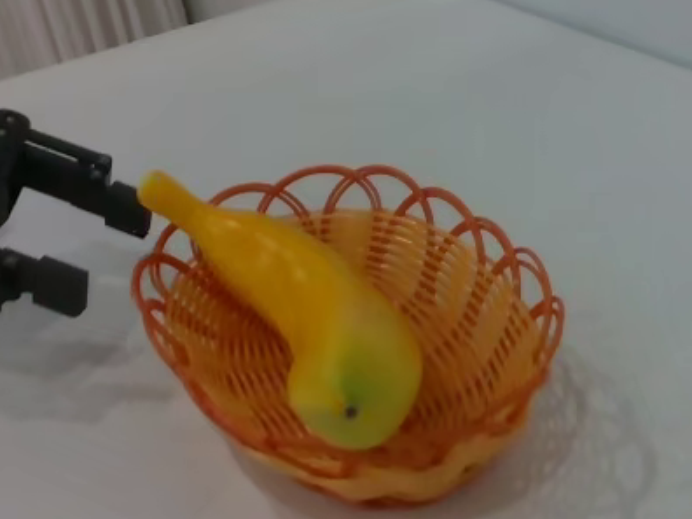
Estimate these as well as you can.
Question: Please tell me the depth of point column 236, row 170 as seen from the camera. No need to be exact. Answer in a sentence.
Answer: Point column 236, row 170 sits 558 mm from the camera.

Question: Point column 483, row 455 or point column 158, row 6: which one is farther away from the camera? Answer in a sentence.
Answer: Of point column 483, row 455 and point column 158, row 6, the one farther from the camera is point column 158, row 6.

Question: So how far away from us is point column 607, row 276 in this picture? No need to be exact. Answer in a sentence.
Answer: Measured from the camera, point column 607, row 276 is 424 mm away.

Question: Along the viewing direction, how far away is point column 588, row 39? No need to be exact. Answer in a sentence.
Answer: Seen from the camera, point column 588, row 39 lies at a depth of 651 mm.

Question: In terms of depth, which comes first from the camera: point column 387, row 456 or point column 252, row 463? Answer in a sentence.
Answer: Between point column 387, row 456 and point column 252, row 463, the one closer to the camera is point column 387, row 456.

